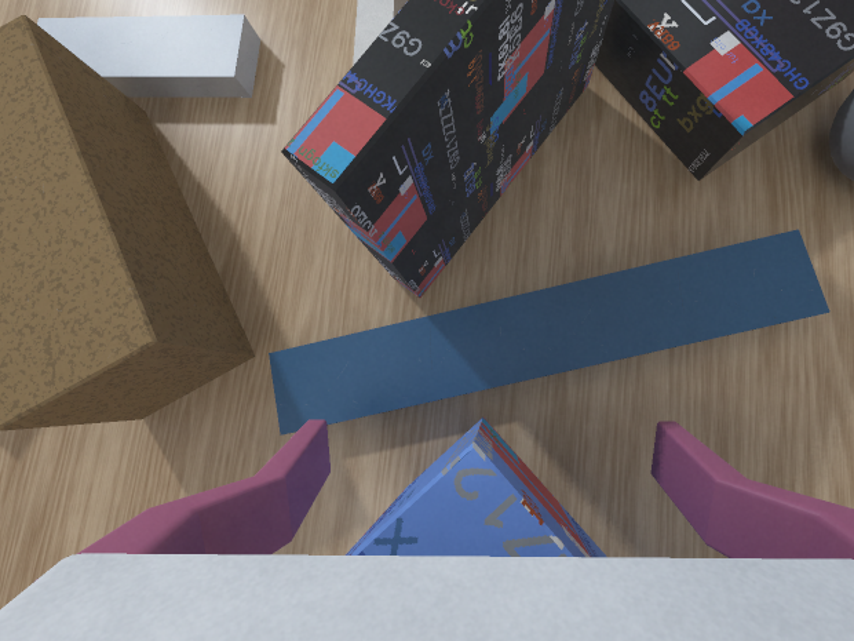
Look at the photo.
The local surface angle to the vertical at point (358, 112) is 90 deg.
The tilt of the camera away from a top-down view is 14 deg.
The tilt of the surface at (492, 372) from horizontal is 0 deg.
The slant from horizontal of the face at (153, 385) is 90 deg.
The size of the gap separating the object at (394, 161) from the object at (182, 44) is 4 inches.
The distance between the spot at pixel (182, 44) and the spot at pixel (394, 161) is 6 inches.
